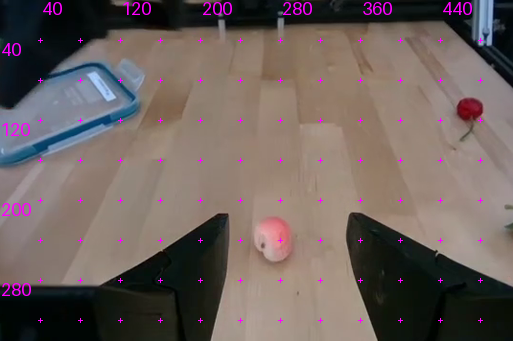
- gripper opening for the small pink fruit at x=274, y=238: 1.1 in
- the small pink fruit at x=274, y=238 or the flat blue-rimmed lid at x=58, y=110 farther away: the flat blue-rimmed lid
